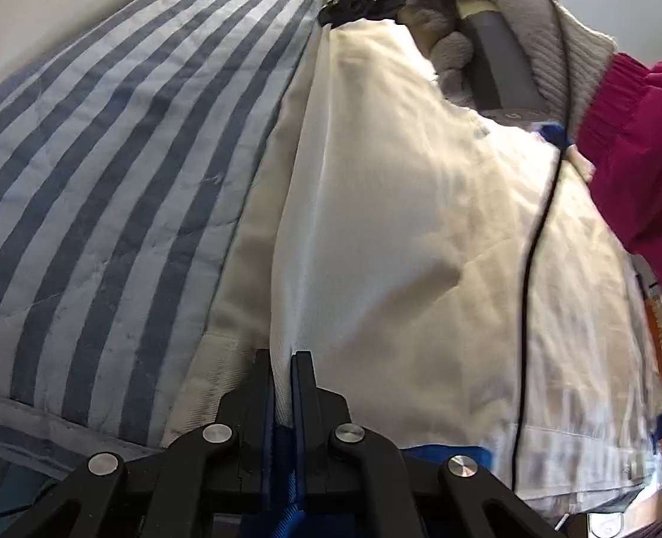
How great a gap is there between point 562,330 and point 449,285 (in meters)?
0.137

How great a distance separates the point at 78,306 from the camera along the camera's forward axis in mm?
104

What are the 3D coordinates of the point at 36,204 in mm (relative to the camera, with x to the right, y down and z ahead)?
(-114, -26, 107)

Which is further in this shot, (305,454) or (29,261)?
(29,261)

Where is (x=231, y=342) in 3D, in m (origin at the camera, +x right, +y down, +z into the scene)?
(-0.037, 0.028, 0.131)

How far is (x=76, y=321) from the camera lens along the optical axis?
102mm

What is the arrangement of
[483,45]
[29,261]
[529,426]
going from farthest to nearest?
[529,426]
[483,45]
[29,261]

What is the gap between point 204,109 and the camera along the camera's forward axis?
6.79 inches

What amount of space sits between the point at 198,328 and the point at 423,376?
0.111 metres

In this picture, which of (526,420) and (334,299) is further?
(526,420)

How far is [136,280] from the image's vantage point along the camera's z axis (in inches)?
4.77

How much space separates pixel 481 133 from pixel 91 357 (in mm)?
355

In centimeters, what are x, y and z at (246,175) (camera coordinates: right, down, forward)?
(-4.0, -4.6, 16.9)

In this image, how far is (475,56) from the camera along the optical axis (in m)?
0.167

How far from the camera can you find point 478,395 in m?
0.185

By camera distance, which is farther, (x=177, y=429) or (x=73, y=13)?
(x=73, y=13)

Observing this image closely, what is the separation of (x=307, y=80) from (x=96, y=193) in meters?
0.165

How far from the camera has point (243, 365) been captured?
0.129m

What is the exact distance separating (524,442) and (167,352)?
0.219 meters

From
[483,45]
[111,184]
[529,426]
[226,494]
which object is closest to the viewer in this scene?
[226,494]

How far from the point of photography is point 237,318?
0.137m

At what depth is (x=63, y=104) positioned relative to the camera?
12.7 cm

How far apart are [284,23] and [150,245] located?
241 mm
